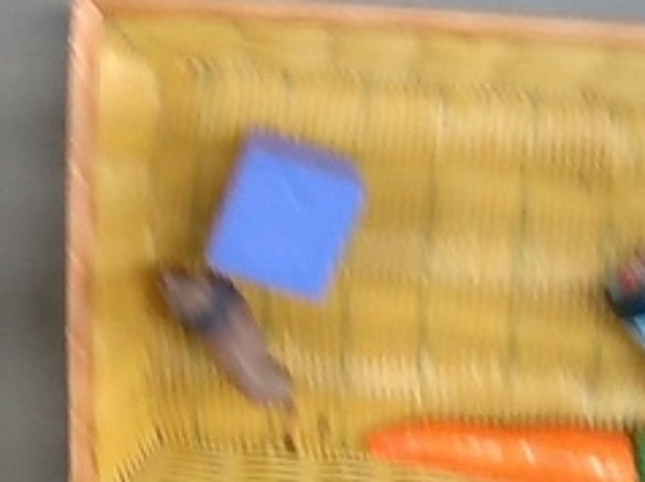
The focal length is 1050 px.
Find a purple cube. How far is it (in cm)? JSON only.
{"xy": [291, 207], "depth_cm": 50.3}
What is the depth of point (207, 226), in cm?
56.3
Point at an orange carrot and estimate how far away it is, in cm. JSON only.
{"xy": [586, 464], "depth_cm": 55.2}
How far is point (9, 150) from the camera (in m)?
0.572
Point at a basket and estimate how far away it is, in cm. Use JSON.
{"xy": [513, 144], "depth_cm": 54.8}
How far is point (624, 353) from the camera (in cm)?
56.5
